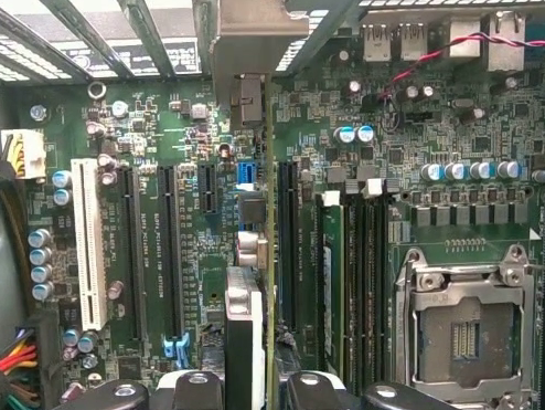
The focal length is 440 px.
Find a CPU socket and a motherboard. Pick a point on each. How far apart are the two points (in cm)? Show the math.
CPU socket: at (463, 316), depth: about 23.1 cm
Motherboard: at (409, 193), depth: about 22.7 cm
Difference in the image plane: about 7.3 cm
Depth difference = 23.1 - 22.7 = 0.4 cm
Straight-line distance = sqrt(difference in the image plane^2 + depth difference^2) = sqrt(7.3^2 + 0.4^2) = 7.3 cm
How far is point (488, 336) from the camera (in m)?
0.233
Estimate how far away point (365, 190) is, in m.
0.214
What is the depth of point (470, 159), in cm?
22.6
